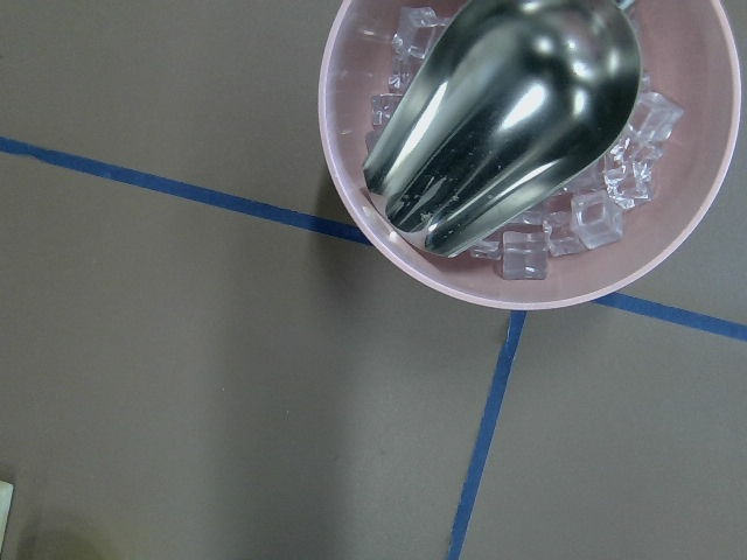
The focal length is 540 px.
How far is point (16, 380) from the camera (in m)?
0.377
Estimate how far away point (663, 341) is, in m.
0.354
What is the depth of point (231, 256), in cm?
36.5
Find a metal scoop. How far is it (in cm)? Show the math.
Pixel: (522, 93)
Opposite edges: (443, 36), (561, 185)
Size in pixels = √((561 − 443)² + (185 − 36)²) = 190 px
Physical size ≈ 9.5 cm
Depth = focal length × physical size / size in pixels = 540 × 9.5 / 190 = 27.0 cm
